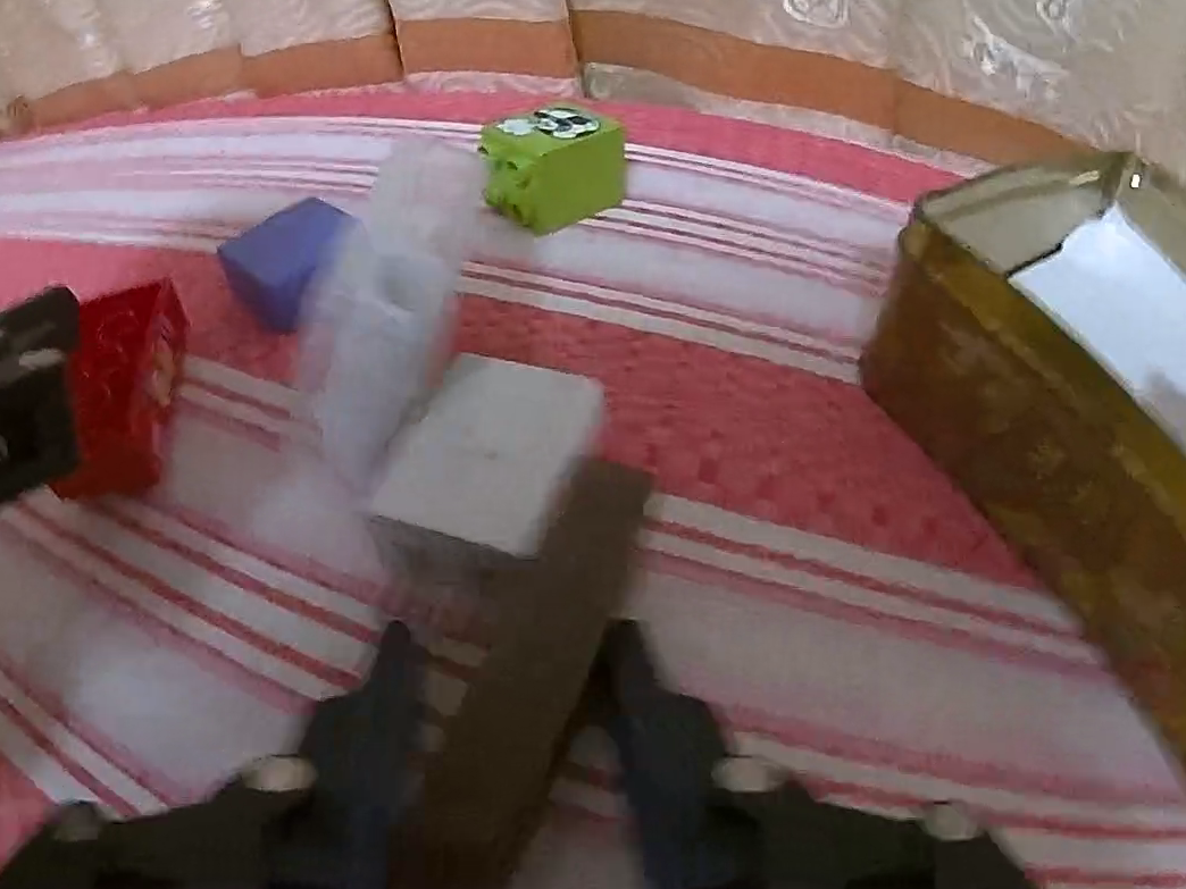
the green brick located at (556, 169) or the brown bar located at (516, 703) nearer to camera the brown bar
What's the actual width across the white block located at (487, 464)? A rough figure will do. 3 centimeters
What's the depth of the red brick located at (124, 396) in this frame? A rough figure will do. 16 centimeters
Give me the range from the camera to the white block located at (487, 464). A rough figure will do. 13 centimeters
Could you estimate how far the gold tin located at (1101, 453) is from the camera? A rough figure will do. 10 centimeters
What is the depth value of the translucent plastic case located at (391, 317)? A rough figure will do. 13 centimeters
